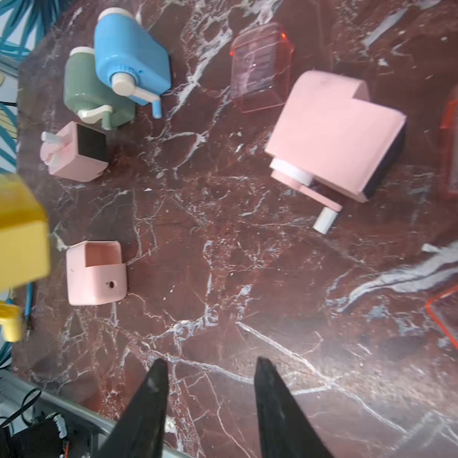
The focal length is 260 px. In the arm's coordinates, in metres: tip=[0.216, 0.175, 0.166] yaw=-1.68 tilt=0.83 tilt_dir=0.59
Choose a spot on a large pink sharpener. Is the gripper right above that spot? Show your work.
Large pink sharpener: at (337, 134)
Going straight down, the gripper lands at: (316, 311)
Error right in the image ≈ 0.034 m
Error up in the image ≈ 0.116 m
Image right, in the arm's axes = (cos(yaw), sin(yaw)) = (cos(-1.68), sin(-1.68)) = (-0.109, -0.994)
Image up, in the arm's axes = (-sin(yaw), cos(yaw)) = (0.994, -0.109)
Move = error right · image right + error up · image up = 0.034 · (-0.109, -0.994) + 0.116 · (0.994, -0.109) = (0.112, -0.046) m
New position = tip + move = (0.216, 0.175) + (0.112, -0.046) = (0.328, 0.129) m
Distance to move = √(0.112² + (-0.046)²) = 0.121 m
Lined up (within 0.02 m)? 0.121 ≥ 0.02, so no
